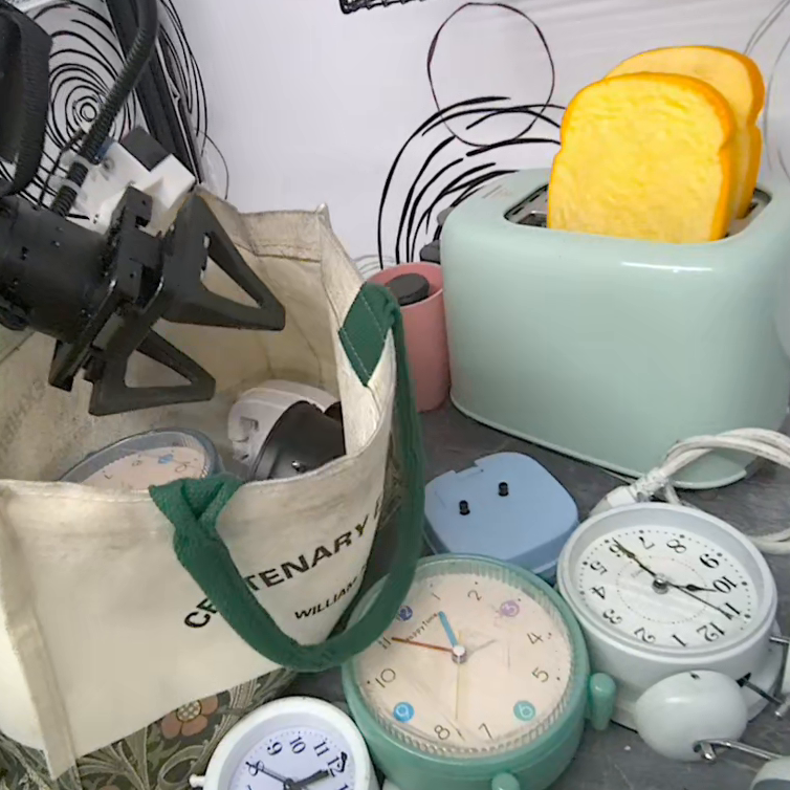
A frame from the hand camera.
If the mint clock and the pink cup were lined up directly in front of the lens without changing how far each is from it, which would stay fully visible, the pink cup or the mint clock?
the mint clock
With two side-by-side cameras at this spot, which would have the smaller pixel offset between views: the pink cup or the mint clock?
the pink cup
